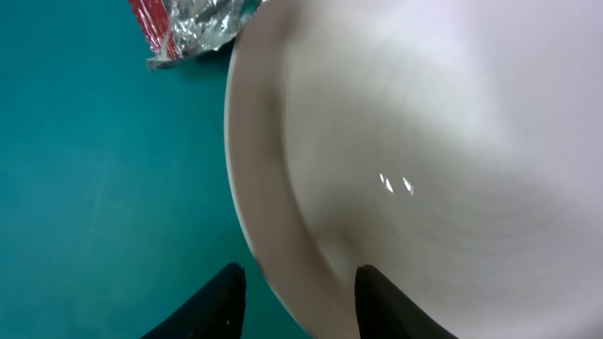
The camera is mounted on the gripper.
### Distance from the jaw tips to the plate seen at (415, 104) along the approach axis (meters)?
0.040 meters

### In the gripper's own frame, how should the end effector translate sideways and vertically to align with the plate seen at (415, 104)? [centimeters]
4.3 centimeters to the right, 4.6 centimeters up

